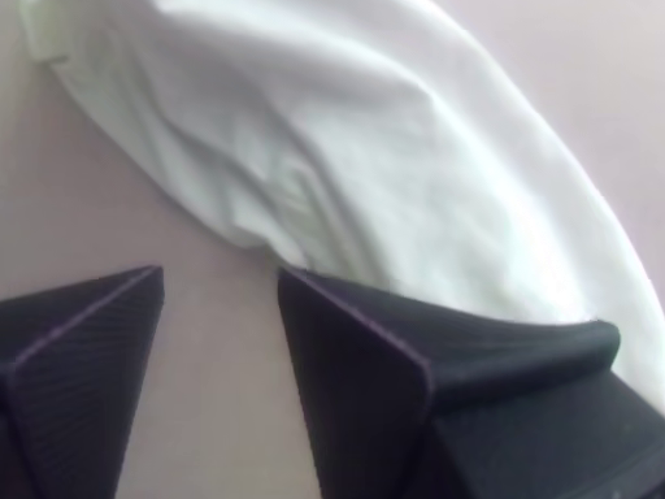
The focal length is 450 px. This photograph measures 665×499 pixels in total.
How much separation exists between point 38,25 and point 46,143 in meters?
0.11

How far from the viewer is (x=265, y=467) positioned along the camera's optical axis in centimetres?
23.9

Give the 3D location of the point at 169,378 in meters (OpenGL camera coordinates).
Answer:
(-0.095, -0.083, -0.256)

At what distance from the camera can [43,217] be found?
288 millimetres

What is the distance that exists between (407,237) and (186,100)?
0.12 metres

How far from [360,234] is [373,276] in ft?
0.06

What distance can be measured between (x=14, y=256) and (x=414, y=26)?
343 millimetres

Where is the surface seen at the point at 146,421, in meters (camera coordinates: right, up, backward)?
(-0.115, -0.120, -0.264)

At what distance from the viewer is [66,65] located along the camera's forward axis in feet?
0.88

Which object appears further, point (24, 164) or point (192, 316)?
point (24, 164)

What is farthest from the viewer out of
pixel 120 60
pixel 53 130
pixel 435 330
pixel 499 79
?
pixel 53 130

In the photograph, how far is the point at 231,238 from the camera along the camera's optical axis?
23.4cm

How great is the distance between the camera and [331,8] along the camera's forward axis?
16.3 cm

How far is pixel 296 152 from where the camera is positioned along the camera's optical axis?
0.19 metres

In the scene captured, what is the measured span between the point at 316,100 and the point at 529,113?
97 millimetres

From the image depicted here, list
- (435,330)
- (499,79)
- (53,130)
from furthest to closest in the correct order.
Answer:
(53,130), (499,79), (435,330)

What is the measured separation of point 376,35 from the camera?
0.544 feet

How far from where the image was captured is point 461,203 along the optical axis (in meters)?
0.17

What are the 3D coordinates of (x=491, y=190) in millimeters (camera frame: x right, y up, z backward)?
(65, 21, -172)

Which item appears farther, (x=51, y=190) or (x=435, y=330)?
(x=51, y=190)

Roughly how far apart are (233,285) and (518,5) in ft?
0.69

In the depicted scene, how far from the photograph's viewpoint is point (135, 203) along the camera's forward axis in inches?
10.16

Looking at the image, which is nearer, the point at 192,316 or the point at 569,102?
the point at 569,102
